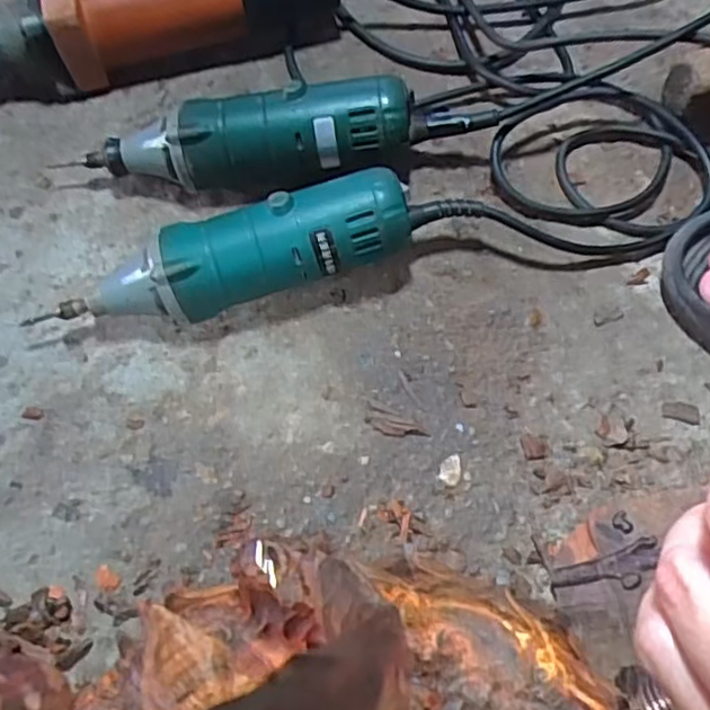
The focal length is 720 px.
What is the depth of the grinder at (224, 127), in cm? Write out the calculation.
Endpoints: (75, 163), (412, 111)
Actual size: about 21.7 cm
Apparent size = sqrt((412 - 75)^2 + (163 - 111)^2) = 341 px
Distance = focal length * actual size / apparent size = 720 * 21.7 / 341 = 45.8 cm
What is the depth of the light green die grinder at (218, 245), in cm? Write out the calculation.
Endpoints: (21, 324), (404, 196)
Actual size: about 23.8 cm
Apparent size = sqrt((404 - 21)^2 + (324 - 196)^2) = 404 px
Distance = focal length * actual size / apparent size = 720 * 23.8 / 404 = 42.4 cm
